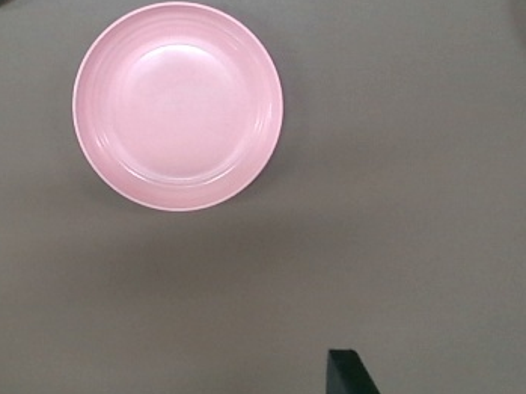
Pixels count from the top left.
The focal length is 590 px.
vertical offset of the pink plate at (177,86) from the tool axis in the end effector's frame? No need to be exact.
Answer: 3 in up
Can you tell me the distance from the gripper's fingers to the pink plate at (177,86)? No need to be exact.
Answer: about 16 in
